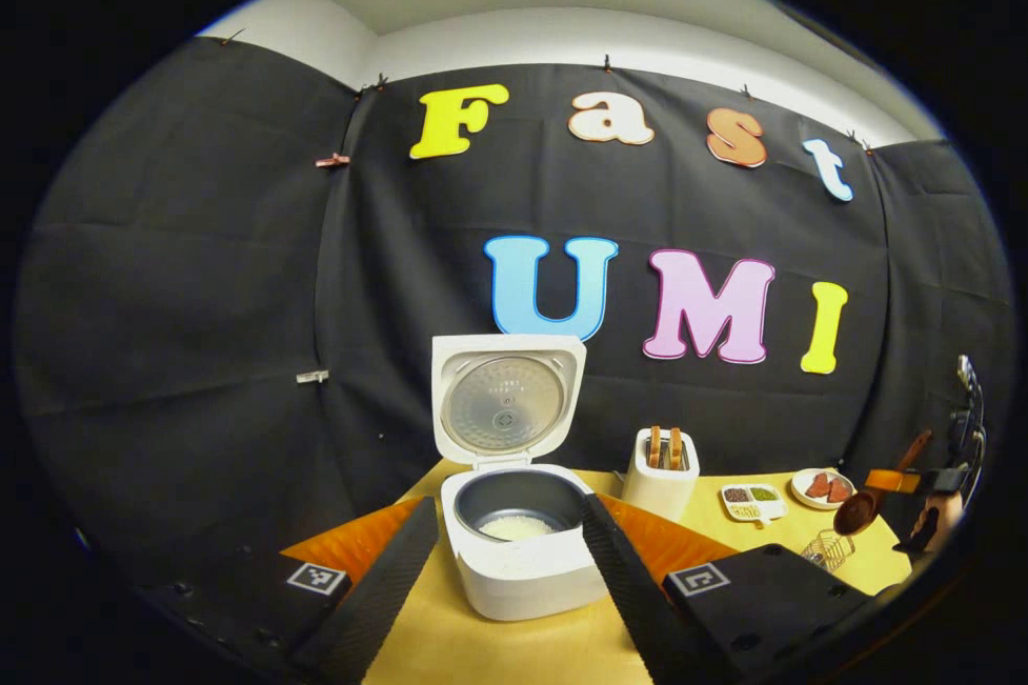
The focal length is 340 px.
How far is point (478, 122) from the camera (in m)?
0.759
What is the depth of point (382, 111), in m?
0.790
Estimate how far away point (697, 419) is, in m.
0.789
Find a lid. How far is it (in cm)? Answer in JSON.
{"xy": [506, 376], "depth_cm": 52.0}
